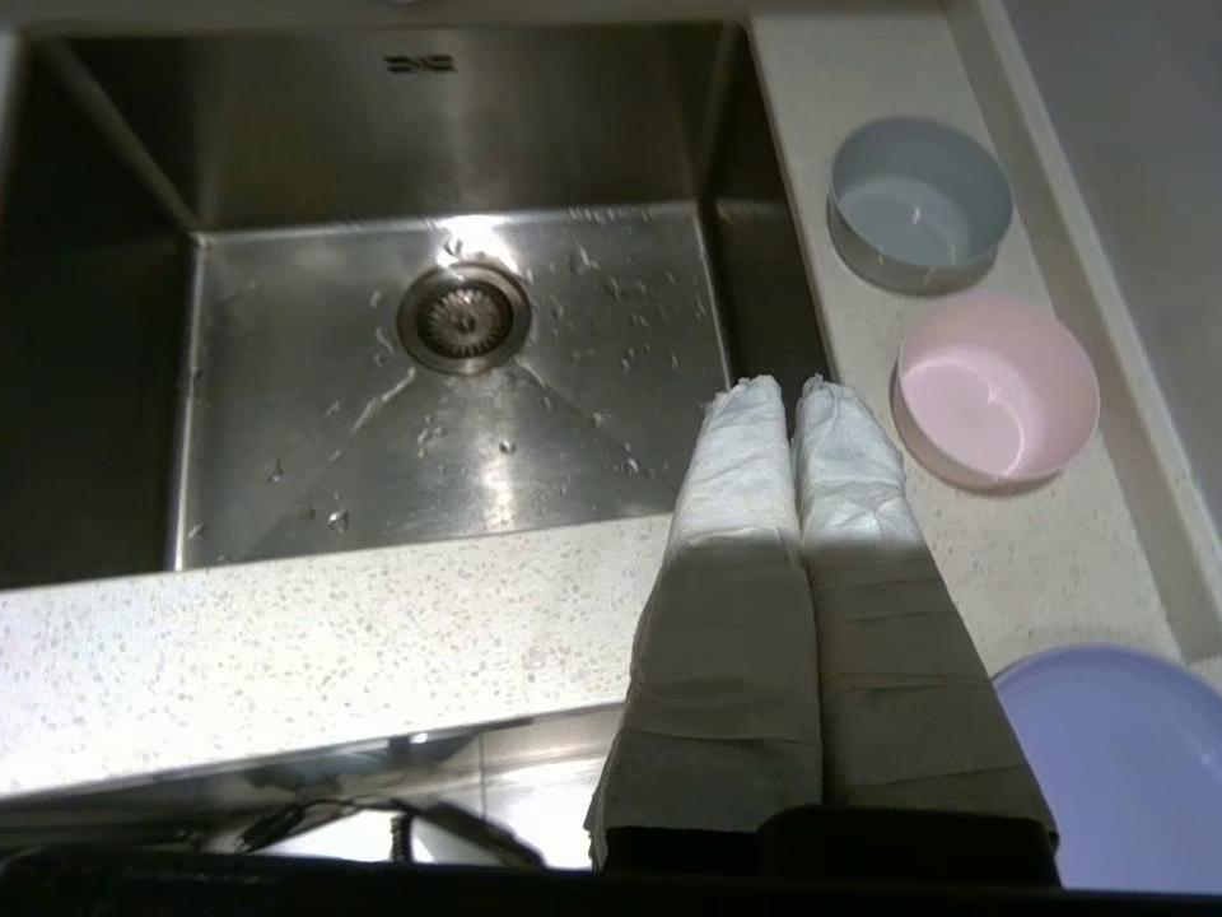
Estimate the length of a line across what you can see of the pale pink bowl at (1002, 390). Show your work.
Physical span ~ 11.9 cm
Opposite edges: (895, 390), (1099, 390)
Span in pixels = 1099 - 895 = 204 px
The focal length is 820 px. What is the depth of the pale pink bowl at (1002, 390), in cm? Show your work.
Distance from the camera = focal length * physical span / span in pixels = 820 * 11.9 / 204 = 47.8 cm
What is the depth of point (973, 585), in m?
0.458
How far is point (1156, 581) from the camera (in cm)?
47.2
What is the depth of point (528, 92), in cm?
65.7
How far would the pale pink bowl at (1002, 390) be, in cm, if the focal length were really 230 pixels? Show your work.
Distance from the camera = focal length * physical span / span in pixels = 230 * 11.9 / 204 = 13.4 cm
